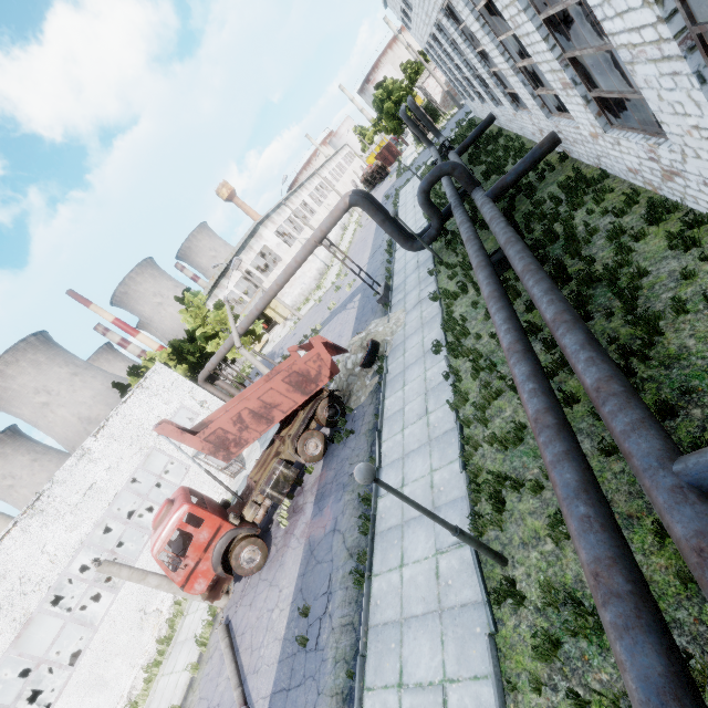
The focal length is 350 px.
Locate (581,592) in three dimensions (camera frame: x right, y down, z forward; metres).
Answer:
(3.30, 3.46, 5.14)

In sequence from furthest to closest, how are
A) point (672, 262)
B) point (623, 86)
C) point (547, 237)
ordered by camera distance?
point (547, 237), point (623, 86), point (672, 262)

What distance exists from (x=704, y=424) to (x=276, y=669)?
10780 millimetres

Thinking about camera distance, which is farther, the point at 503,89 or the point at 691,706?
the point at 503,89

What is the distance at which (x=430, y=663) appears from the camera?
243 inches

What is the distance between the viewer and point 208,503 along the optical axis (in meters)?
13.2

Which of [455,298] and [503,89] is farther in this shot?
[503,89]

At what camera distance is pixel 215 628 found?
12789mm

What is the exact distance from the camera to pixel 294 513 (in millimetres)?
13336

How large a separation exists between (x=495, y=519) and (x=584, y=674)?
7.51 feet

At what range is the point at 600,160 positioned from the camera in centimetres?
1073

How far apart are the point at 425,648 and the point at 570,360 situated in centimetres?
581

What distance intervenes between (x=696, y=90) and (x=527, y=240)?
7398 mm

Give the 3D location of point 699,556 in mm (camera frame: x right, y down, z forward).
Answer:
(3426, 2012, 3508)

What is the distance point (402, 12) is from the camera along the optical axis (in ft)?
79.4

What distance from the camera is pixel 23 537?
14.8 m

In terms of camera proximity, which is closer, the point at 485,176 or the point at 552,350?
the point at 552,350

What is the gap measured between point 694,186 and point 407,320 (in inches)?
402

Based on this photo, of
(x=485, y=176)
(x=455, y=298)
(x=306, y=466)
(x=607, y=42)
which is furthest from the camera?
(x=485, y=176)

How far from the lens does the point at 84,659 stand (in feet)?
45.9

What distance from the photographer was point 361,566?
29.3 feet

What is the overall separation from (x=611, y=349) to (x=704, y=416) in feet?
7.03

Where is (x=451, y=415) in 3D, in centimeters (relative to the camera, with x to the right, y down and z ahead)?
(269, 169, 972)
